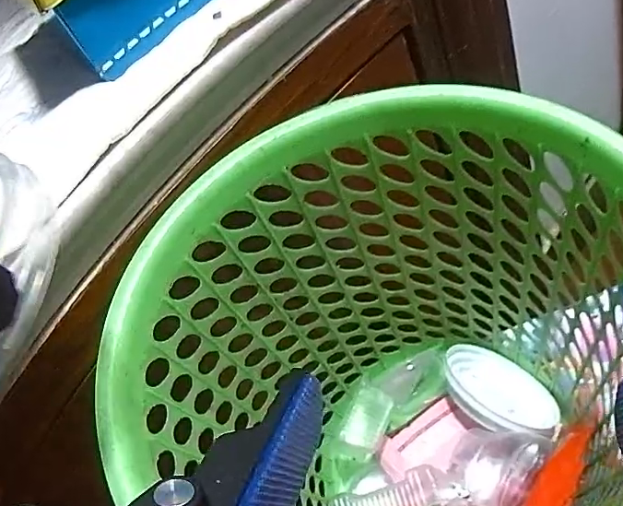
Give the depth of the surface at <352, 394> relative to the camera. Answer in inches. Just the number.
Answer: 17.4
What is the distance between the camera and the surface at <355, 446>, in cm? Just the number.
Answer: 42.2
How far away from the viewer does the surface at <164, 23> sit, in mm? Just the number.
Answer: 292
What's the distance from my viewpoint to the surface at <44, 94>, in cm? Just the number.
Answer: 33.7
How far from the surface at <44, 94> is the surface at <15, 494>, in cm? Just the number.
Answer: 24.0
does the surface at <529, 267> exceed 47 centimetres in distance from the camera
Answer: no
